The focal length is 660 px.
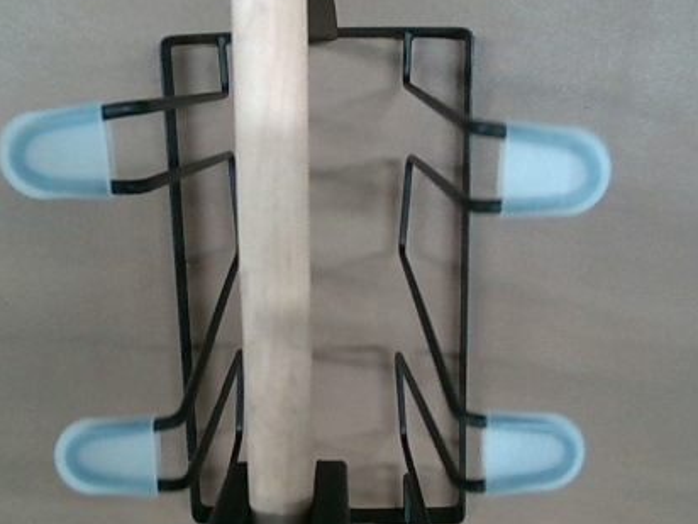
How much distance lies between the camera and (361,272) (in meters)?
0.30

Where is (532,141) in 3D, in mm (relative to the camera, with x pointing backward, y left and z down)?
(-140, -39, -26)

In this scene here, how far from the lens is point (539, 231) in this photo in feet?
0.97

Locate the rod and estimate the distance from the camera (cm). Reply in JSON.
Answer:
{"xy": [271, 178], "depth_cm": 12.2}

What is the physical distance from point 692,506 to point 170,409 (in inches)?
10.21

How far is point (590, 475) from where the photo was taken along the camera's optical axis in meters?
0.32

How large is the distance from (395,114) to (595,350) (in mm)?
143

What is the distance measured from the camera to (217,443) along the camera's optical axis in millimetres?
321

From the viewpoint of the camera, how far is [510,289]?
0.30 meters

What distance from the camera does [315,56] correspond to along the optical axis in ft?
0.93

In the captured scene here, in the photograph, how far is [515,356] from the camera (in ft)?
1.02

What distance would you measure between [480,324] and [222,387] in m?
0.12

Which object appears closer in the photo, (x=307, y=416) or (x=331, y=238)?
(x=307, y=416)

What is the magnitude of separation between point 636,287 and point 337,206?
0.14m

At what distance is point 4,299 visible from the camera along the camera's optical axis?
0.31 metres

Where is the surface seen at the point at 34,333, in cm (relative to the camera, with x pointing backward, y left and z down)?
(-31.0, 15.1, 3.4)

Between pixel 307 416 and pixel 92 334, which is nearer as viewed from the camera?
pixel 307 416
